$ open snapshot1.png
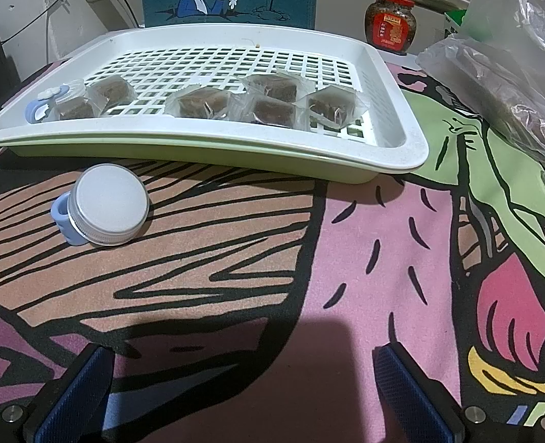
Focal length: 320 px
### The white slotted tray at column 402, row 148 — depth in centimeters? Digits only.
14.8

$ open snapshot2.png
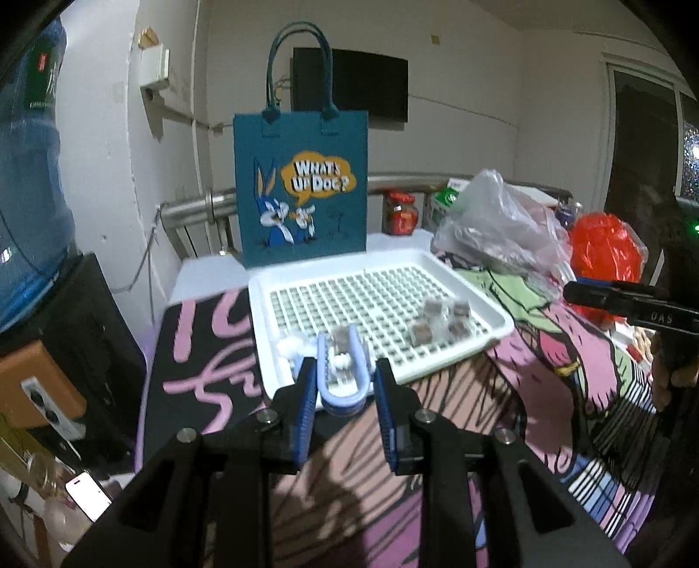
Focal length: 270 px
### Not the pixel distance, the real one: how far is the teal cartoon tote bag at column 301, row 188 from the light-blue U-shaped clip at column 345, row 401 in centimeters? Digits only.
45.3

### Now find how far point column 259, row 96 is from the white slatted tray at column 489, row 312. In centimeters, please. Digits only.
158.4

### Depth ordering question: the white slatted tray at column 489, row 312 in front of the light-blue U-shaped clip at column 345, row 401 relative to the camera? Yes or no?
no

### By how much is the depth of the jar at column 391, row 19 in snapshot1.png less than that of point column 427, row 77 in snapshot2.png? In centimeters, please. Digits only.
99.3

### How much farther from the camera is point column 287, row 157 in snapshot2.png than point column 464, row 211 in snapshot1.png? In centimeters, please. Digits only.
26.6

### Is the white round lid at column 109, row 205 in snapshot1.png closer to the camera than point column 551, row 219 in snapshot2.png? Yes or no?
yes

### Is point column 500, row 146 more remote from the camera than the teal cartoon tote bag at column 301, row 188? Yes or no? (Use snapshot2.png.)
yes

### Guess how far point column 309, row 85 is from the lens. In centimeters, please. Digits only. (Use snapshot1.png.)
20.5

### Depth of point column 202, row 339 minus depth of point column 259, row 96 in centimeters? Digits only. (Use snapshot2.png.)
-84.4

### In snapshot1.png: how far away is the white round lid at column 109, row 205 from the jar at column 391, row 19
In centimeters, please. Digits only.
47.7

